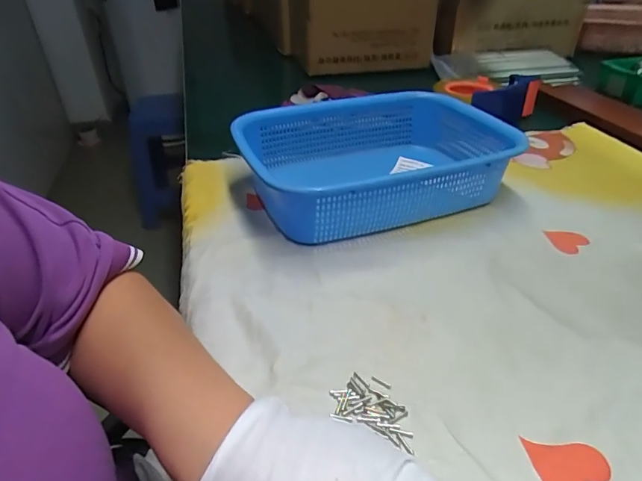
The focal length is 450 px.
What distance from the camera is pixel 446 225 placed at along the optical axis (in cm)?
46.9

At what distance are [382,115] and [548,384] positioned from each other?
0.395 meters

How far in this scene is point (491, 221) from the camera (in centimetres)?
47.3

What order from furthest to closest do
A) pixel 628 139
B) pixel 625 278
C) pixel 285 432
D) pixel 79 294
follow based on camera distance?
1. pixel 628 139
2. pixel 625 278
3. pixel 79 294
4. pixel 285 432

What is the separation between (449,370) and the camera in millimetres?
312

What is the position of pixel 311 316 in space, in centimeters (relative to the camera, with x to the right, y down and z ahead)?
(-0.7, 5.9, 35.0)

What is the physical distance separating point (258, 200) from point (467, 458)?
336mm

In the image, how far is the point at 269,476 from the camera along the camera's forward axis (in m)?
0.186

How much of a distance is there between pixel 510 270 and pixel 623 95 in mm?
604

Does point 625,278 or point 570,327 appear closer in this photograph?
point 570,327

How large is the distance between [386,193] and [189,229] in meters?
0.205

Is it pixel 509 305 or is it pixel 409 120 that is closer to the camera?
pixel 509 305

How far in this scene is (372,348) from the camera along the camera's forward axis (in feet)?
1.064

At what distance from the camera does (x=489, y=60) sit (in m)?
0.897

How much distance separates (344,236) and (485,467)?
233mm

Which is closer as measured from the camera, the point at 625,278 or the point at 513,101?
the point at 625,278

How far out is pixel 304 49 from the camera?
3.289ft

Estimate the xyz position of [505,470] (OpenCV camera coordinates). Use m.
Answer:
(0.105, 0.131, 0.256)

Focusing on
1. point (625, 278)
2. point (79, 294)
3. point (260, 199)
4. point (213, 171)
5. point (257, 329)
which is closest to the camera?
point (79, 294)

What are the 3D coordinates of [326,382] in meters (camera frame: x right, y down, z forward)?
(0.004, 0.096, 0.301)

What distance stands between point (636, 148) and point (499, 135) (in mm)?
245

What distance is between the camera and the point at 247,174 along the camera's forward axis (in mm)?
549

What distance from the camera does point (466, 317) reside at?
353 mm
